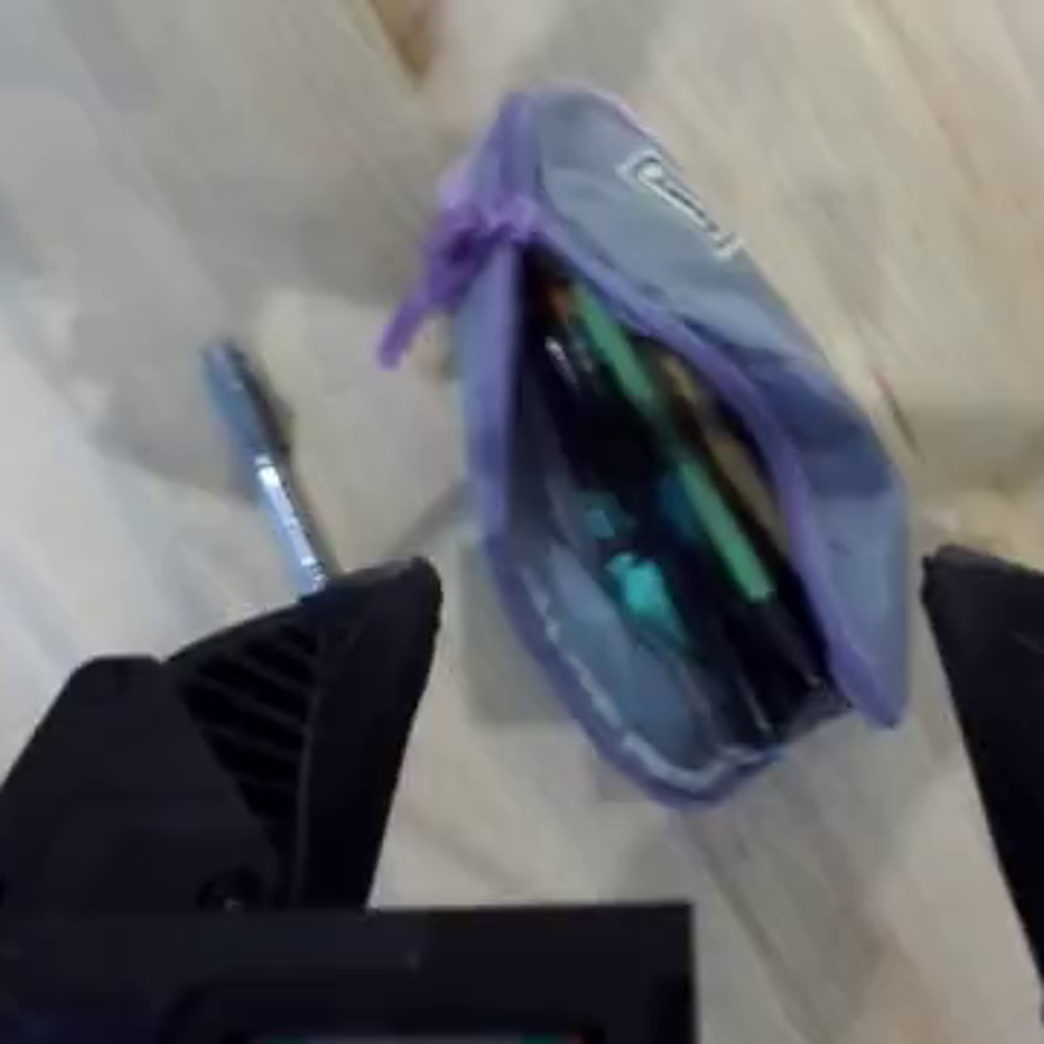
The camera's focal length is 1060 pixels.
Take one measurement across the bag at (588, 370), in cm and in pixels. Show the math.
Real size ≈ 20.1 cm
Edge pixels: (456, 173), (821, 720)
Apparent size = √((821 - 456)² + (720 - 173)²) = 658 px
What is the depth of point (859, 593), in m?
0.28
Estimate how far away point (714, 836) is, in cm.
38.0
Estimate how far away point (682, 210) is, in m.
0.30
